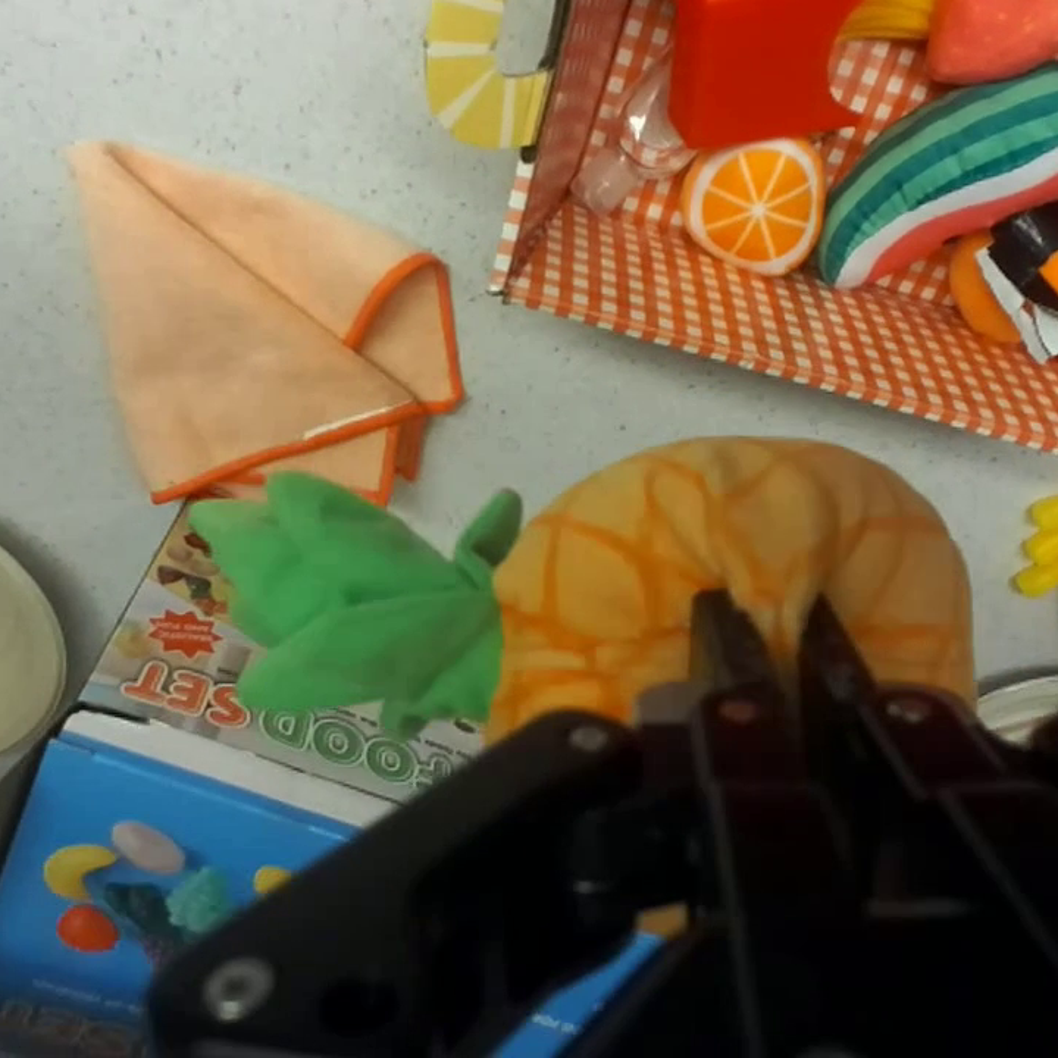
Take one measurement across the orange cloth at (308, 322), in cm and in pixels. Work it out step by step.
Real span ≈ 14.5 cm
Endpoints: (101, 321), (453, 323)
Span in the image = √((453 − 101)² + (323 − 321)²) = 352 px
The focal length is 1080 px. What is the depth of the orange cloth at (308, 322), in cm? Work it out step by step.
Distance from the camera = focal length × real span / span in the image = 1080 × 14.5 / 352 = 44.5 cm
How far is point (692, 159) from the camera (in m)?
0.418
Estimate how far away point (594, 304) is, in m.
0.372
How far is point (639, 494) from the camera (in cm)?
17.7
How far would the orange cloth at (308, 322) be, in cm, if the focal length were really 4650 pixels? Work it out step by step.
Distance from the camera = focal length × real span / span in the image = 4650 × 14.5 / 352 = 191.5 cm
